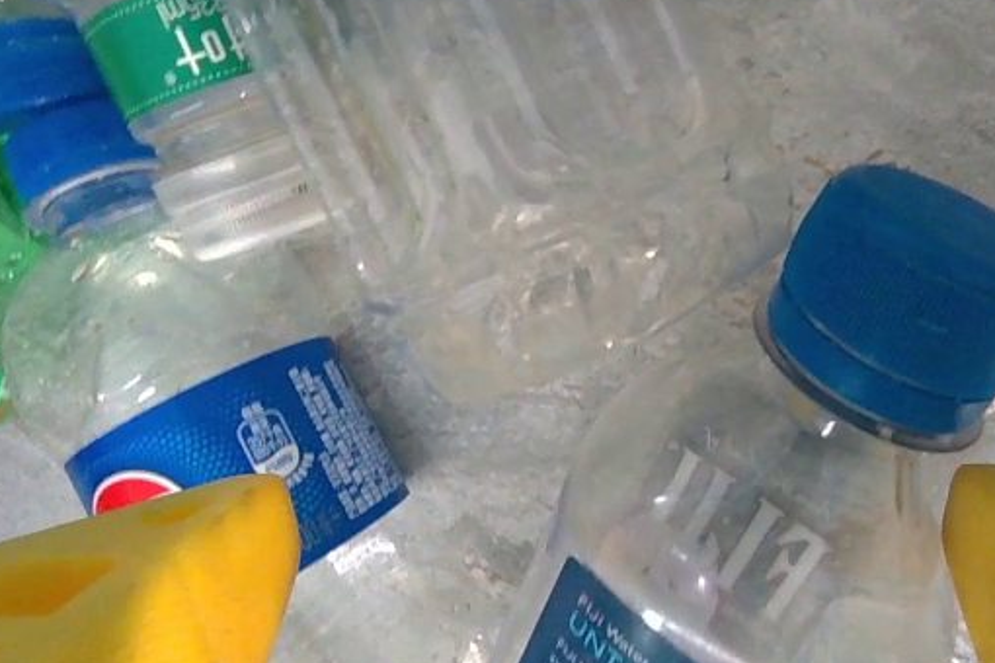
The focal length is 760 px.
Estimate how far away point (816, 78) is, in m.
0.119
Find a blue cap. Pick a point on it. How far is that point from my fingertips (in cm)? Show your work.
Where the fingertips would meet: pixel (621, 509), depth ≈ 9.3 cm
Blue cap: pixel (75, 141), depth ≈ 16.3 cm
Ahead = object depth − fingertip depth = 16.3 − 9.3 = 7.0 cm
Right of the fingertips ≈ -11.8 cm
Down from the fingertips ≈ -5.3 cm
Total distance = √(ahead² + right² + down²) = √(7.0² + (-11.8)² + (-5.3)²) = 14.7 cm
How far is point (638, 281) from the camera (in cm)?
14.1
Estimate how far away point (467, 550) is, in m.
0.178
